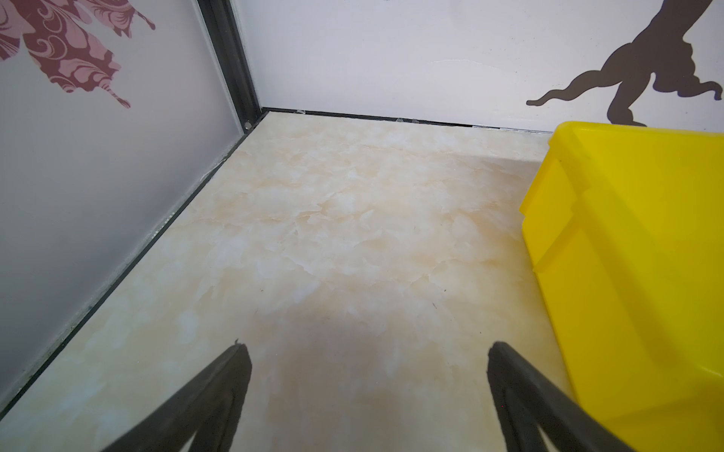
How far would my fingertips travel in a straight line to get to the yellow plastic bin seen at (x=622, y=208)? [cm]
15.2
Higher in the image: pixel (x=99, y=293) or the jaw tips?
pixel (x=99, y=293)
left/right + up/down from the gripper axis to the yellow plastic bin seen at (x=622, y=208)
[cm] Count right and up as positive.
13.7, 3.2
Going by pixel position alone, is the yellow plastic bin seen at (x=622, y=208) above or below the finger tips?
above
